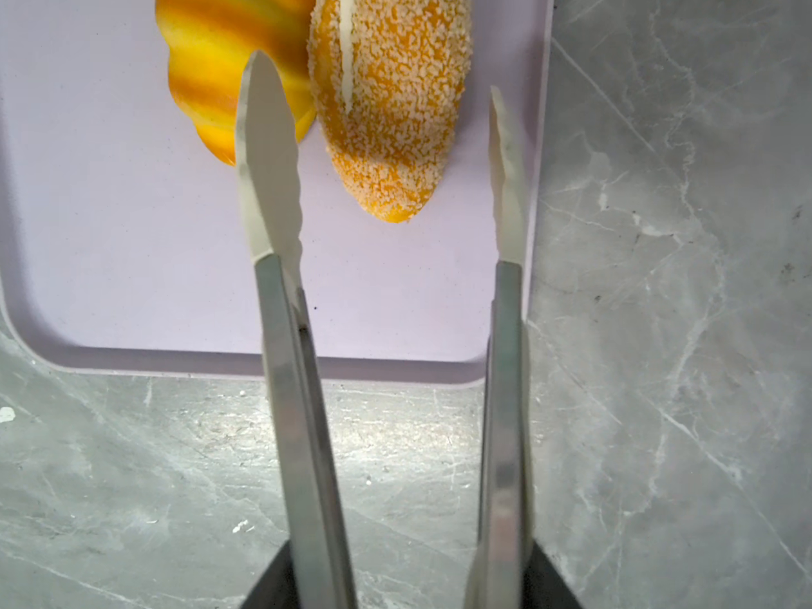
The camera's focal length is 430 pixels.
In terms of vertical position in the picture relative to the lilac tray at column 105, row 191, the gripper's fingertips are further down.
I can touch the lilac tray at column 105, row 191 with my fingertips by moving 150 mm left, 40 mm up and 161 mm forward.
